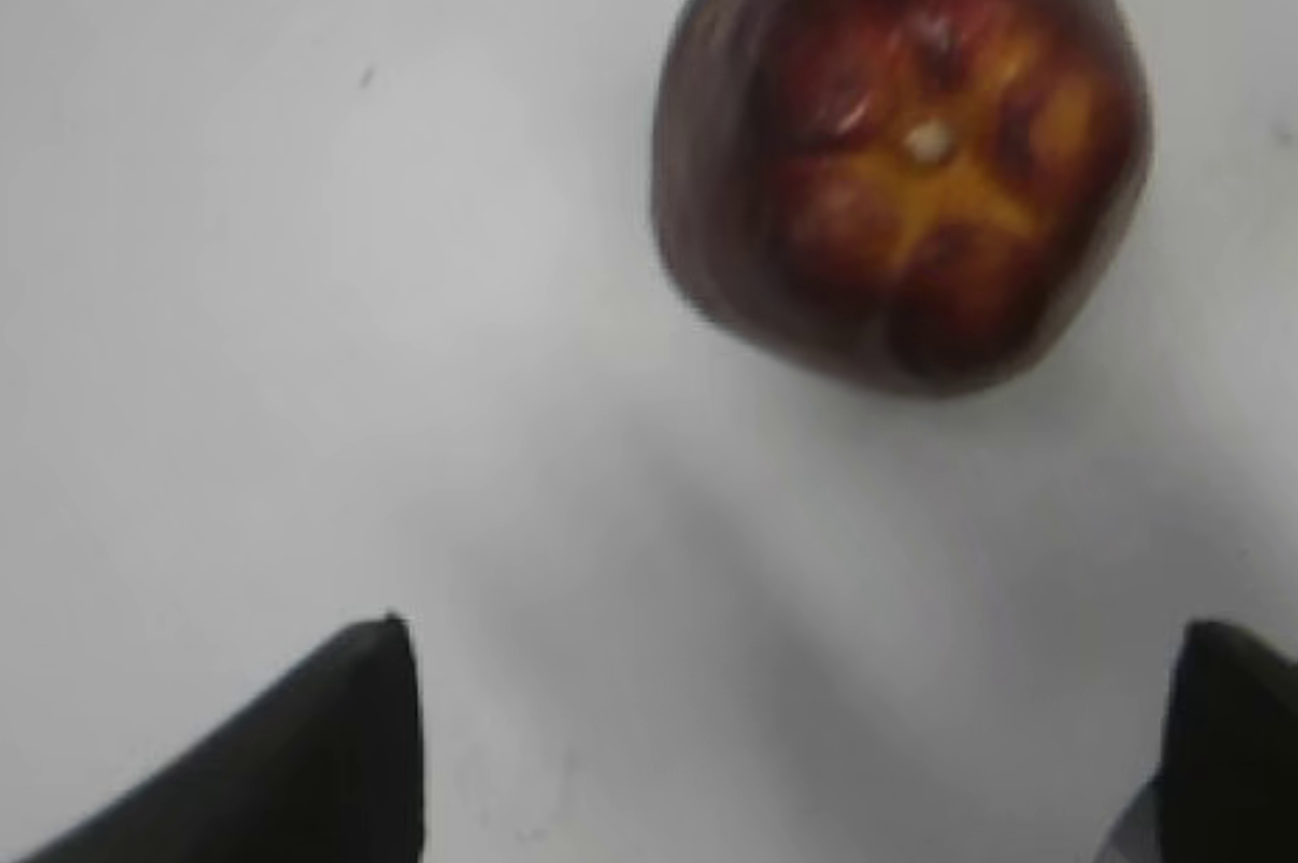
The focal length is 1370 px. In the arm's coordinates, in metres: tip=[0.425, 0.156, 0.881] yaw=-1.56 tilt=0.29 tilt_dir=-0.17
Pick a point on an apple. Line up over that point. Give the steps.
Apple: at (906, 116)
Where the gripper would land: (746, 500)
Error right in the image ≈ 0.016 m
Error up in the image ≈ 0.058 m
Image right, in the arm's axes = (cos(yaw), sin(yaw)) = (cos(-1.56), sin(-1.56)) = (0.011, -1.000)
Image up, in the arm's axes = (-sin(yaw), cos(yaw)) = (1.000, 0.011)
Move = error right * image right + error up * image up = 0.016 * (0.011, -1.000) + 0.058 * (1.000, 0.011) = (0.058, -0.015) m
Goal = tip + move = (0.425, 0.156) + (0.058, -0.015) = (0.483, 0.141) m
Distance to move = sqrt(0.058^2 + (-0.015)^2) = 0.060 m
Already lined up (within 0.02 m)? 0.060 >= 0.02, so no
